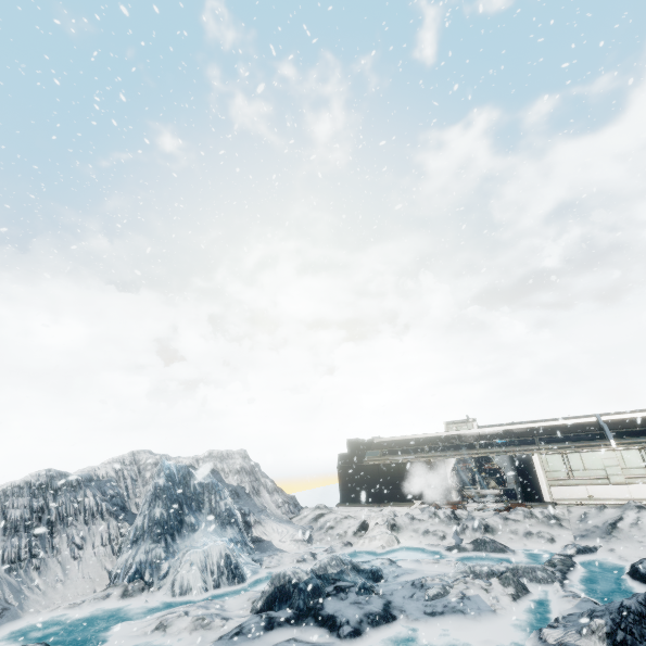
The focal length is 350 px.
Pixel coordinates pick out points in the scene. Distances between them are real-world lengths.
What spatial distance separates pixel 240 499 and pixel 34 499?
37.5 feet

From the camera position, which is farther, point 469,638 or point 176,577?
point 176,577

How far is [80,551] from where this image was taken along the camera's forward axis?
16476mm

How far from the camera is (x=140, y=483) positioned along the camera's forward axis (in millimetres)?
22221

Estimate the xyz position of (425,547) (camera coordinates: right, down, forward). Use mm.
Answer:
(5185, 11618, 17970)

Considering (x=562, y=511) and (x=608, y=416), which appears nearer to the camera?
(x=562, y=511)

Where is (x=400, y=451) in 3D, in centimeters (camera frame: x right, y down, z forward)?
(716, 1222, 3281)

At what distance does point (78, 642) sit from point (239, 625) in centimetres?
553

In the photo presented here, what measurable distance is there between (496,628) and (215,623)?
834 centimetres

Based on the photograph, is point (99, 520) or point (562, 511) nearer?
point (99, 520)

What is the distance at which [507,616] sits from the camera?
10.4m

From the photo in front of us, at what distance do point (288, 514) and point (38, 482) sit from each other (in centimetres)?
1503

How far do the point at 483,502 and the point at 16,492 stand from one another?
25.9 meters

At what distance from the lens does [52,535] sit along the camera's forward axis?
1632cm

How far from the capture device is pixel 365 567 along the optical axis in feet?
46.0

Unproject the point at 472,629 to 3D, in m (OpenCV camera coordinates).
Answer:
(4.18, 8.65, 9.89)

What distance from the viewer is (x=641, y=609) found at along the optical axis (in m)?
8.05

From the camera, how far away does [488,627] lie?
9.96 metres

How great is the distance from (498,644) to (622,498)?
51.1ft

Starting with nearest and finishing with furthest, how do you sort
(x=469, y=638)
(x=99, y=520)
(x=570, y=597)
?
(x=469, y=638) < (x=570, y=597) < (x=99, y=520)

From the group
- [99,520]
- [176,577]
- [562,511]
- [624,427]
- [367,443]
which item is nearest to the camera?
[176,577]

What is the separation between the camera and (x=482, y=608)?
1075 centimetres

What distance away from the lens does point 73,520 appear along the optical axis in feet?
57.1
